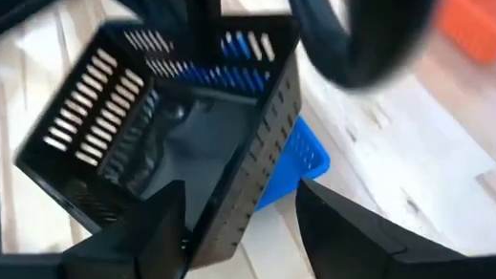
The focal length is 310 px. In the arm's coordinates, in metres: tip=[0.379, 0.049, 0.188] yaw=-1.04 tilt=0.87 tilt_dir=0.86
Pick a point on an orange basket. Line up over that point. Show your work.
Orange basket: pixel (477, 14)
Going straight down, the gripper lands at: (300, 251)
Offset right in the image ~ 0.165 m
Offset up in the image ~ 0.170 m
Image right, in the arm's axes = (cos(yaw), sin(yaw)) = (cos(-1.04), sin(-1.04)) = (0.506, -0.862)
Image up, in the arm's axes = (-sin(yaw), cos(yaw)) = (0.862, 0.506)
Move = offset right * image right + offset up * image up = 0.165 * (0.506, -0.862) + 0.170 * (0.862, 0.506) = (0.230, -0.056) m
Target = tip + move = (0.379, 0.049) + (0.230, -0.056) = (0.609, -0.007) m
Length of the move = sqrt(0.230**2 + (-0.056)**2) = 0.237 m
Lined up before moving (within 0.02 m)? 0.237 >= 0.02, so no
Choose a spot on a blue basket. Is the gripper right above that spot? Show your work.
Blue basket: pixel (302, 163)
Going straight down, the gripper lands at: (300, 251)
Offset right in the image ~ 0.012 m
Offset up in the image ~ 0.075 m
Image right, in the arm's axes = (cos(yaw), sin(yaw)) = (cos(-1.04), sin(-1.04)) = (0.506, -0.862)
Image up, in the arm's axes = (-sin(yaw), cos(yaw)) = (0.862, 0.506)
Move = offset right * image right + offset up * image up = 0.012 * (0.506, -0.862) + 0.075 * (0.862, 0.506) = (0.071, 0.028) m
Target = tip + move = (0.379, 0.049) + (0.071, 0.028) = (0.450, 0.077) m
Length of the move = sqrt(0.071**2 + 0.028**2) = 0.076 m
Lined up (within 0.02 m)? 0.076 >= 0.02, so no
